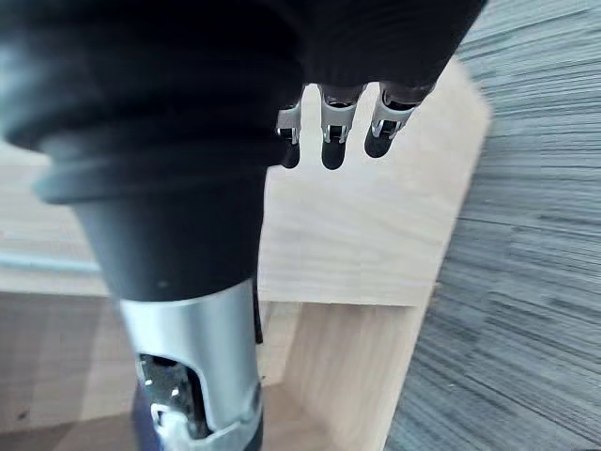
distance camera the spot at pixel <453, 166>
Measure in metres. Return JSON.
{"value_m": 0.589}

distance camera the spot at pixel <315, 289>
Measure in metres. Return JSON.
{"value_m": 0.429}

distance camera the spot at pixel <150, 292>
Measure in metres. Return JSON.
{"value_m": 0.057}

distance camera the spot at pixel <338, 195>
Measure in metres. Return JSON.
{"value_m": 0.413}

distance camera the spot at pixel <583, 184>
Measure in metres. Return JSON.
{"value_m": 0.510}

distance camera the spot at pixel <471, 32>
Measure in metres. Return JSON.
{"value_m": 0.730}

